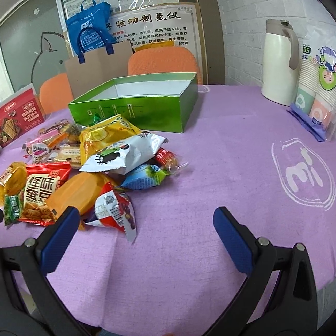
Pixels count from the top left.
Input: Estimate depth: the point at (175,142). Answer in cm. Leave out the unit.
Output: 25.8
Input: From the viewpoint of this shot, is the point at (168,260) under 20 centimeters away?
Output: yep
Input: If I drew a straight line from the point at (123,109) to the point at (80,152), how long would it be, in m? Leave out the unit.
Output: 0.113
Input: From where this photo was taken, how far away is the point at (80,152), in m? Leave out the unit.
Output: 0.228
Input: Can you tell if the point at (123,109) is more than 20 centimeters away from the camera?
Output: yep
